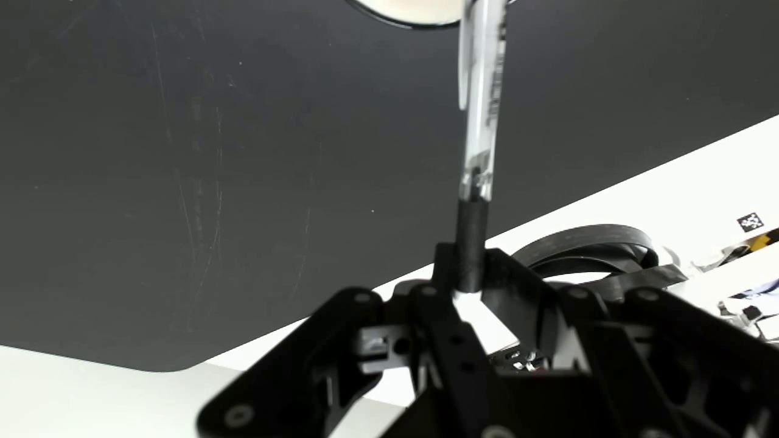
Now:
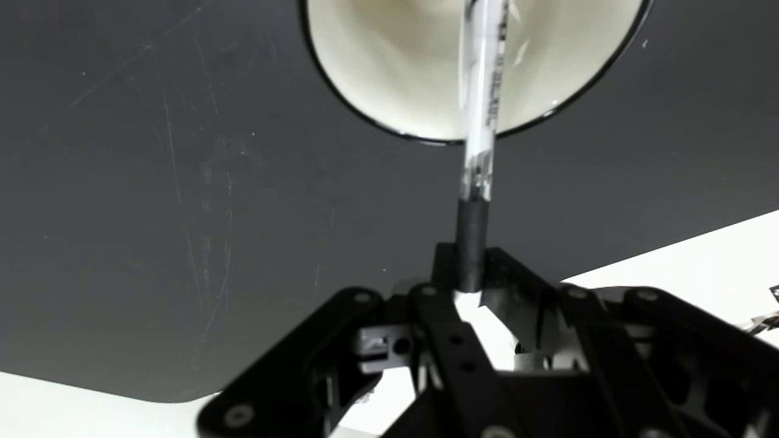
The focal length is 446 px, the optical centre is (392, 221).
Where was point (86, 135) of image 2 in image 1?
[75, 69]
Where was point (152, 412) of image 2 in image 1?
[149, 382]
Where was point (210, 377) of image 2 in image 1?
[206, 342]
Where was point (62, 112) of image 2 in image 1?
[51, 43]
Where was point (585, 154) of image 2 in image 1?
[558, 76]
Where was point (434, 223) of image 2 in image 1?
[418, 157]
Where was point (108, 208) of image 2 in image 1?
[99, 152]
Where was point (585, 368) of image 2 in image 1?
on the gripper
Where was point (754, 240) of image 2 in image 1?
[720, 165]
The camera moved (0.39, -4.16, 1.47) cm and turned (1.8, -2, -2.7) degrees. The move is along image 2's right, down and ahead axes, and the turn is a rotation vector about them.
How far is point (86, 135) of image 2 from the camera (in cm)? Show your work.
Same point in image 1: (75, 69)
Lens distortion: small
With the camera's turn undone = (75, 69) rotated by (-1.8, 2, 2.7) degrees = (108, 74)
Shift in y = 74 - 135 = -61 px
Pixels from centre = 74 - 221 = -147 px
Depth = (focal length * move down - pixels from centre * move ahead) / shift = (446 * (-4.16) - (-147) * 1.47) / (-61) = (-1855.36 - (-216.09)) / (-61) = -1639.27 / (-61) = 26.9 cm
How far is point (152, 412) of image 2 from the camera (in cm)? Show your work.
Same point in image 1: (149, 382)
Lens distortion: small
With the camera's turn undone = (149, 382) rotated by (-1.8, 2, 2.7) degrees = (159, 384)
Shift in y = 384 - 412 = -28 px
Pixels from centre = 384 - 221 = 163 px
Depth = (focal length * move down - pixels from centre * move ahead) / shift = (446 * (-4.16) - 163 * 1.47) / (-28) = (-1855.36 - 239.61) / (-28) = -2094.97 / (-28) = 74.8 cm
